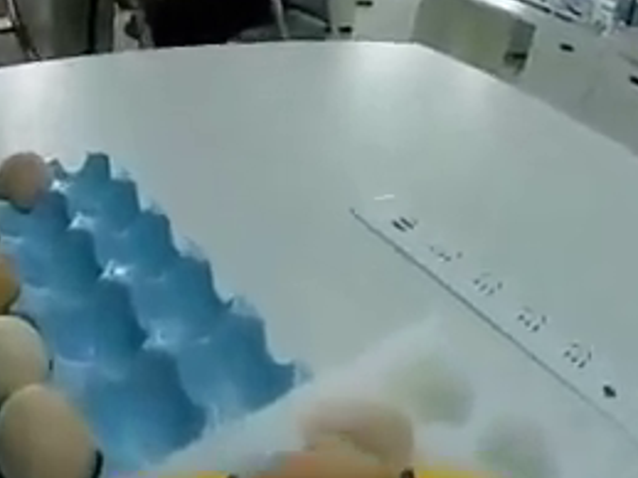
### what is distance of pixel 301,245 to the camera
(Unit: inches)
14.1 inches.

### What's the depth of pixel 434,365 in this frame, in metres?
0.243 metres.

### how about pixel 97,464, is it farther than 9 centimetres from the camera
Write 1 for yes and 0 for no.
1

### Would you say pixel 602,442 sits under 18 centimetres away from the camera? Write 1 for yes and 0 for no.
0

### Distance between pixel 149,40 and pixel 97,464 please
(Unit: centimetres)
221.5 centimetres.

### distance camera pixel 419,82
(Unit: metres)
0.766 metres.

